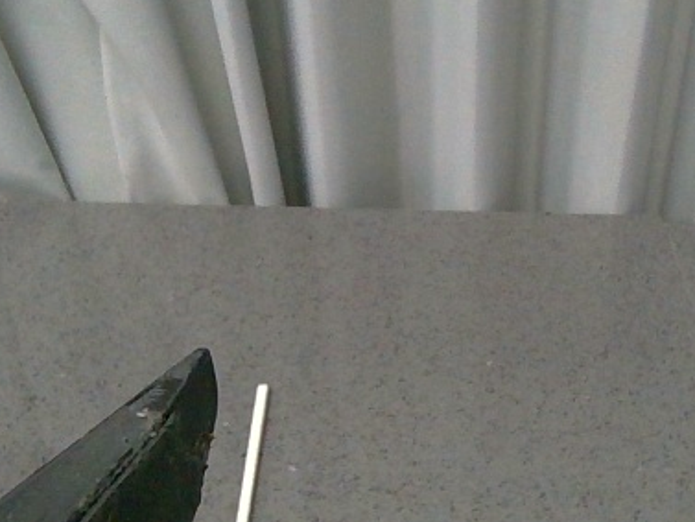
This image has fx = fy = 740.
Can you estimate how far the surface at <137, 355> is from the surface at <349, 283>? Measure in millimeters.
167

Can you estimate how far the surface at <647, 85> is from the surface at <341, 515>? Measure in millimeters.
433

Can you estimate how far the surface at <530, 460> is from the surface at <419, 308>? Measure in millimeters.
163

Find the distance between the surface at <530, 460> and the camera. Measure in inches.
17.4

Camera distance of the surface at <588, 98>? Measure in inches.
24.6

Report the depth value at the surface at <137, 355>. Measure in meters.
0.554

